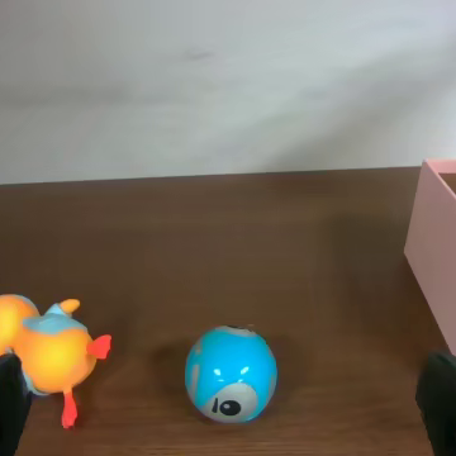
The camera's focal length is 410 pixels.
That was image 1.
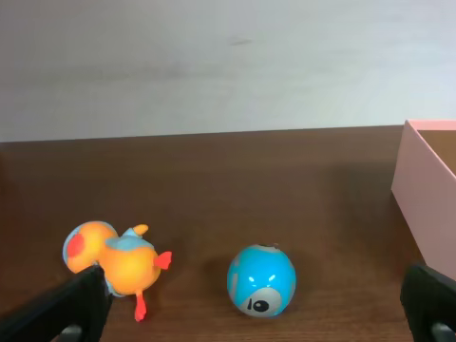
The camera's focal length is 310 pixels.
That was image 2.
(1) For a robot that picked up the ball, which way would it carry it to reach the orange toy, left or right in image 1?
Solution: Left.
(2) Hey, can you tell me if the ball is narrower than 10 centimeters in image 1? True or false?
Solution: True.
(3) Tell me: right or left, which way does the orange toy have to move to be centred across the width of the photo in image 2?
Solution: Right.
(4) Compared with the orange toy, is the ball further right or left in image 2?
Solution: Right.
